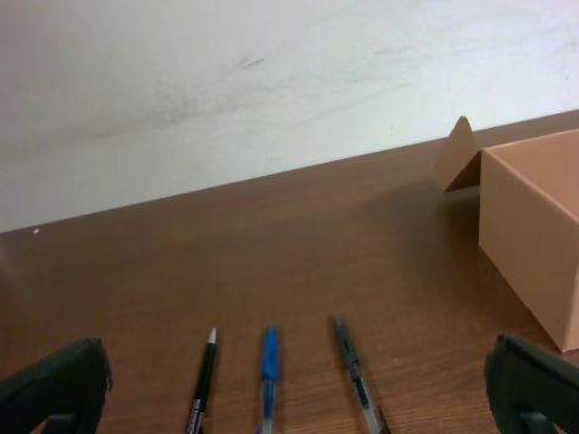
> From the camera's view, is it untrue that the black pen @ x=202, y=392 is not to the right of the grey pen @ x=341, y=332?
no
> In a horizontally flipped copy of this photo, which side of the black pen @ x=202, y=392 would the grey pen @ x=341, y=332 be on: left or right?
left
